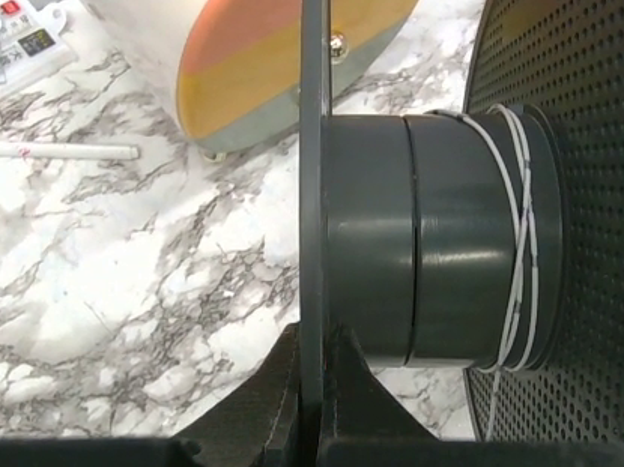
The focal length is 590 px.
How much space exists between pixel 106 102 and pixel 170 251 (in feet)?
0.477

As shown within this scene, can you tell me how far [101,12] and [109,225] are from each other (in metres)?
0.165

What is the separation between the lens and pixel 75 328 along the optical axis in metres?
0.463

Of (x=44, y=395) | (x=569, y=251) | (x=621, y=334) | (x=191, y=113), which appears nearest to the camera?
(x=621, y=334)

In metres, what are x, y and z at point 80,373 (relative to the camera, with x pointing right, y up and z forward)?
(-0.176, -0.107, 0.453)

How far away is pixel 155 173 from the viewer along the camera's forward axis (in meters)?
0.513

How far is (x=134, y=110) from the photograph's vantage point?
0.527m

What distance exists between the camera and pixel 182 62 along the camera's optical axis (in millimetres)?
343

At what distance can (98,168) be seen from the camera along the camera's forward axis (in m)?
0.506

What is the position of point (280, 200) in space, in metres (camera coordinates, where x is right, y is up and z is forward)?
(-0.027, 0.029, 0.524)

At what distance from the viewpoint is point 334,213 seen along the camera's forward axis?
151 mm

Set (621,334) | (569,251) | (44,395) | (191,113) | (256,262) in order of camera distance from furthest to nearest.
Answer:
(256,262) > (44,395) > (191,113) > (569,251) > (621,334)

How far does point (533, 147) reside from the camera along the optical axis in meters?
0.163

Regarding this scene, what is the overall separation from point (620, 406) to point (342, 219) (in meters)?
0.078

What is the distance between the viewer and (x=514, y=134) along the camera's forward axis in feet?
0.533

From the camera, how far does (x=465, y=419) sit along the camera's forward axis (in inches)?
19.19

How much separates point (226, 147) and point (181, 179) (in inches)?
2.63

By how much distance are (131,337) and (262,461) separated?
1.401ft

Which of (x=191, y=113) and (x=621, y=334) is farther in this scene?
(x=191, y=113)

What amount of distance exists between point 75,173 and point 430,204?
0.418 metres

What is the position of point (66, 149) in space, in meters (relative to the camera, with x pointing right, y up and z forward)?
(-0.201, 0.069, 0.499)

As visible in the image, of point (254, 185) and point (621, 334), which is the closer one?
point (621, 334)

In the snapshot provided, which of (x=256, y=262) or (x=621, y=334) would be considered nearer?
(x=621, y=334)
